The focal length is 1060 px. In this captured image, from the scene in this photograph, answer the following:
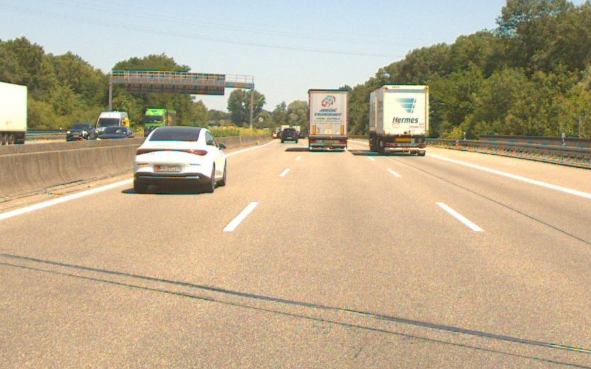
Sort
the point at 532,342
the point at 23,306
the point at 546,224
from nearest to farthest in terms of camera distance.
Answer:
the point at 532,342
the point at 23,306
the point at 546,224

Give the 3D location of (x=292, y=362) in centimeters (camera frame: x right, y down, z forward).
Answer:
(-1, 115, 732)

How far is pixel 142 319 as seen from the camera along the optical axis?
9.06 metres

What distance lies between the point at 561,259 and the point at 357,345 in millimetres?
5751

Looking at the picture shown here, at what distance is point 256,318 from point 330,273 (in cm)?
271

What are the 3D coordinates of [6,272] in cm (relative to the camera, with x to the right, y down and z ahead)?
(-320, 92, 1200)

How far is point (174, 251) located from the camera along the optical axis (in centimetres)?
1397

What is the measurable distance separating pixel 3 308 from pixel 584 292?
17.8 ft

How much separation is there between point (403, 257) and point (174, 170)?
9.44m

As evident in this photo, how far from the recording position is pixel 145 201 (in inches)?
918

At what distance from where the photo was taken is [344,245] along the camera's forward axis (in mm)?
14615

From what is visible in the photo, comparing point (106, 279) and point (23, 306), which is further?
point (106, 279)

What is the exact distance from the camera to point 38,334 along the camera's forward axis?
834cm

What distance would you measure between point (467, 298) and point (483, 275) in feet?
5.45

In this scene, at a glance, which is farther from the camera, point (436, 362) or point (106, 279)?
point (106, 279)

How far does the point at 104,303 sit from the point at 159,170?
12102 millimetres

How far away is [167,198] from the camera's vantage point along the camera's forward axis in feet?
80.4

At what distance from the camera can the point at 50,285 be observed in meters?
10.9

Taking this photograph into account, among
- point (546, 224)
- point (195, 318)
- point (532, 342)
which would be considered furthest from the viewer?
point (546, 224)

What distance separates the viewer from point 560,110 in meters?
73.0

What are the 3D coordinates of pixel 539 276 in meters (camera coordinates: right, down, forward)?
(2.66, 0.96, 11.44)

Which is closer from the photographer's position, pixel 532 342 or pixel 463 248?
pixel 532 342

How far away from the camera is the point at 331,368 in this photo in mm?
7100
